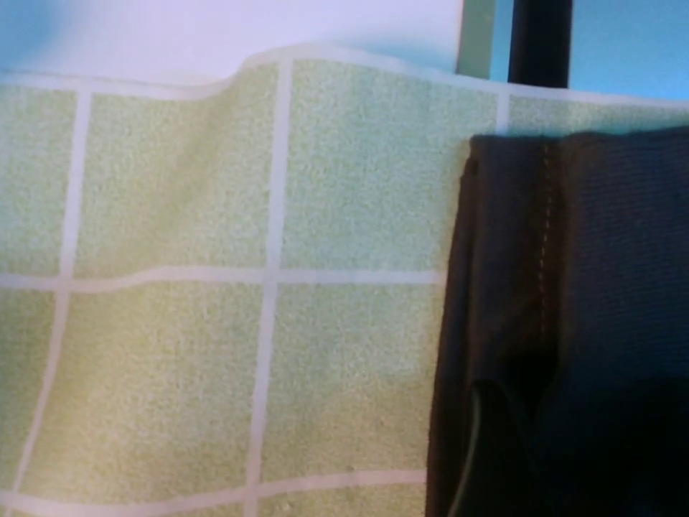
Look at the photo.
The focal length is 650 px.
I'd like the distance from the camera to the spot at pixel (448, 388).
Answer: Depth: 122mm.
I'd like the distance from the camera to the spot at pixel (303, 244).
Answer: Depth: 113mm.
I'd like the distance from the camera to the spot at pixel (429, 470).
Answer: Depth: 122mm.
I'd like the distance from the camera to the spot at pixel (67, 36).
Answer: Depth: 127mm.
I'd like the distance from the camera to the spot at pixel (474, 108).
Answer: Depth: 124mm.
I'd like the distance from the camera to the spot at pixel (635, 220).
Answer: Depth: 122mm.
Camera distance of the spot at pixel (168, 151)?
Answer: Roughly 125mm from the viewpoint.
how far away is the spot at pixel (635, 220) from the spot at pixel (429, 470)
Answer: ~62mm
